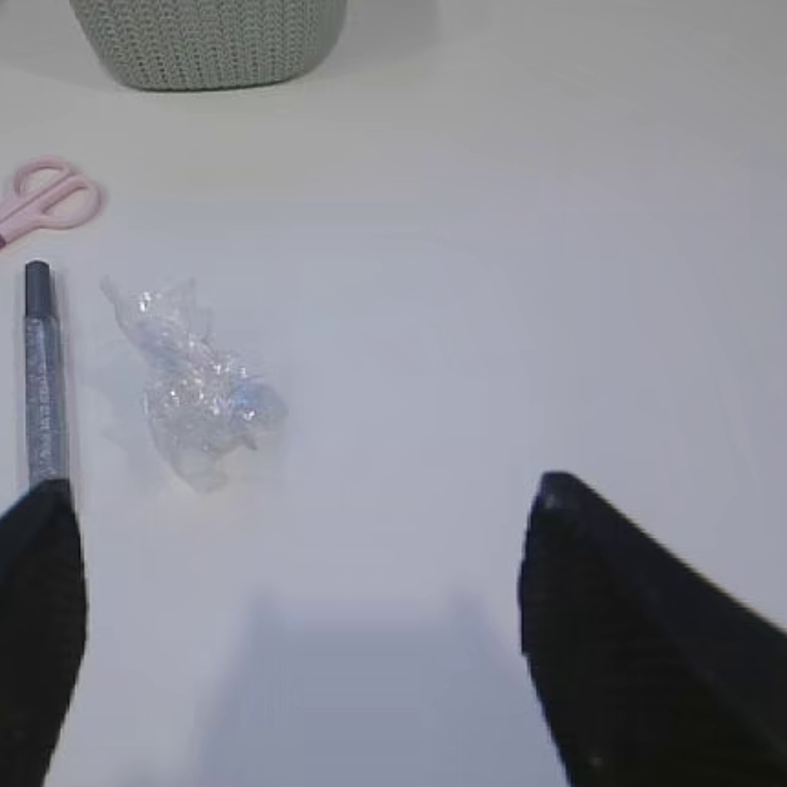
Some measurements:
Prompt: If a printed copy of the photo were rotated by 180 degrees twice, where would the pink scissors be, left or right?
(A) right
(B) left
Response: (B) left

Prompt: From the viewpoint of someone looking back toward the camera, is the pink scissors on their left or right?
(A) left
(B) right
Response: (B) right

